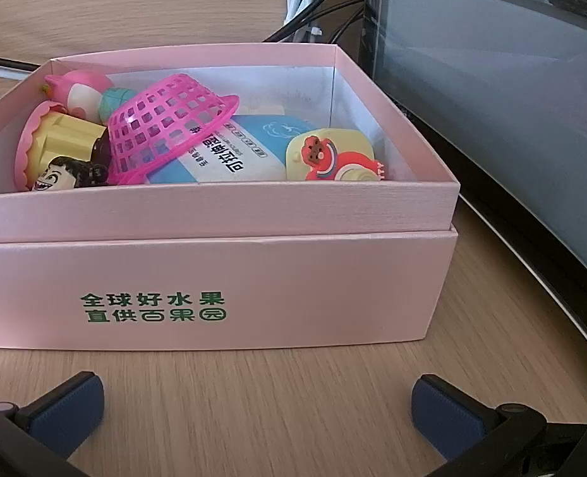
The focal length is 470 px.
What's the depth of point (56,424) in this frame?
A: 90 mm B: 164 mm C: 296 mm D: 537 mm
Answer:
A
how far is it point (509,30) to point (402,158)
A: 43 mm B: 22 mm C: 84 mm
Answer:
C
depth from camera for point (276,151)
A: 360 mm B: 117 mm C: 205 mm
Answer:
C
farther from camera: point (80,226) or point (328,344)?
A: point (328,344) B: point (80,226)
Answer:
A
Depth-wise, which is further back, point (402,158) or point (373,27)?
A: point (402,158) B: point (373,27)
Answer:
B
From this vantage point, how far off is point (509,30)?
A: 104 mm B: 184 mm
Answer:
B
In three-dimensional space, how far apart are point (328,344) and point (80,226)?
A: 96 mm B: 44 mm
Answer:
A
